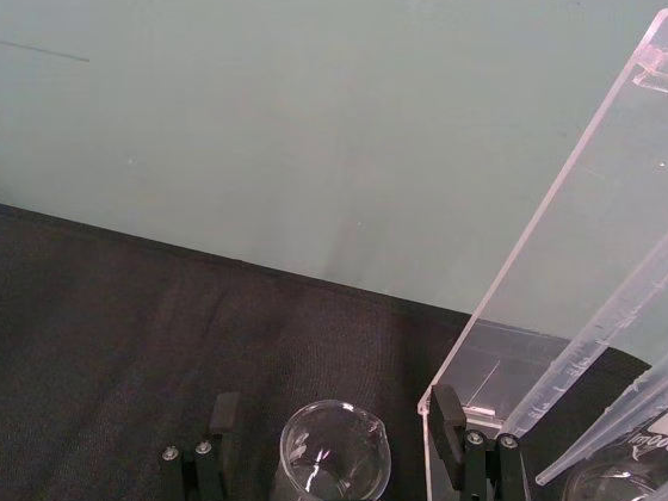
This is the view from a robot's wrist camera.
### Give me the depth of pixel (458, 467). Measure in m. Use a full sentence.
Looking through the camera, pixel (458, 467) is about 0.129 metres away.

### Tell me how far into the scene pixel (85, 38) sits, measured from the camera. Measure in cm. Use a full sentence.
Measured from the camera, pixel (85, 38) is 47.3 centimetres away.

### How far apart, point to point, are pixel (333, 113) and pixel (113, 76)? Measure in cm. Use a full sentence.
Pixel (113, 76) lies at a distance from pixel (333, 113) of about 24.3 centimetres.

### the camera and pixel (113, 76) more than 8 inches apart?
yes

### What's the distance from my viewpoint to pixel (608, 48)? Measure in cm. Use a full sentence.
Pixel (608, 48) appears at a camera distance of 41.9 centimetres.

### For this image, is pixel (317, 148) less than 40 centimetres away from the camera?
no

